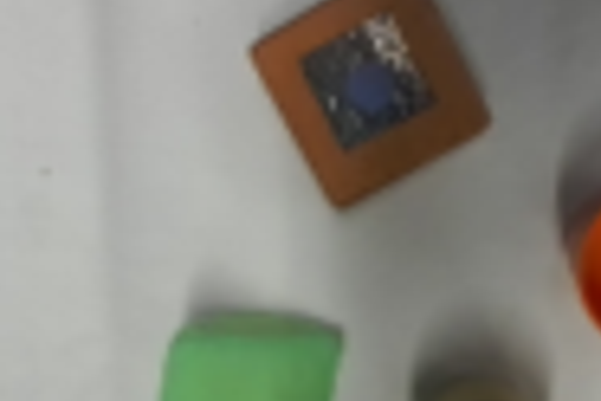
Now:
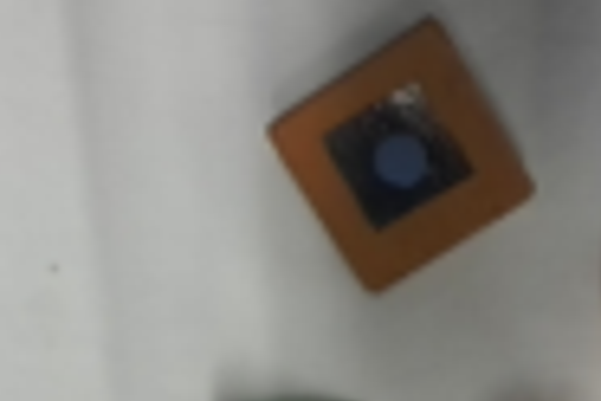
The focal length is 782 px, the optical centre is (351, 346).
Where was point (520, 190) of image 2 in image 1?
[478, 121]
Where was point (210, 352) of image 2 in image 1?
[186, 259]
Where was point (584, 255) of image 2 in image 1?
[535, 188]
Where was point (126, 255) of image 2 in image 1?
[112, 163]
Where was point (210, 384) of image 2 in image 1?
[184, 290]
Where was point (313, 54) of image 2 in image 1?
out of view
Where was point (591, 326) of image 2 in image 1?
[538, 255]
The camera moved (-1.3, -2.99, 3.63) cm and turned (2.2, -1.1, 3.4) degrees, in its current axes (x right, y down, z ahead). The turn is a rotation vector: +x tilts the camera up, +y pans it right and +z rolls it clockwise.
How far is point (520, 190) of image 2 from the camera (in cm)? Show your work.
Match in image 1: (478, 121)
Lens distortion: small
Without the rotation = (478, 121) rotated by (-2.2, 1.1, -3.4) degrees = (479, 145)
Shift in y = 145 - 190 = -45 px
Pixels from centre = 145 - 346 = -201 px
Depth = (focal length * move down - pixels from centre * move ahead) / shift = (782 * (-2.99) - (-201) * 3.63) / (-45) = (-2338.18 - (-729.63)) / (-45) = -1608.55 / (-45) = 35.7 cm
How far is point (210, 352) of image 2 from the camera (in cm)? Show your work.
Match in image 1: (186, 259)
Lens distortion: small
Without the rotation = (186, 259) rotated by (-2.2, 1.1, -3.4) degrees = (198, 299)
Shift in y = 299 - 352 = -53 px
Pixels from centre = 299 - 346 = -47 px
Depth = (focal length * move down - pixels from centre * move ahead) / shift = (782 * (-2.99) - (-47) * 3.63) / (-53) = (-2338.18 - (-170.61)) / (-53) = -2167.57 / (-53) = 40.9 cm
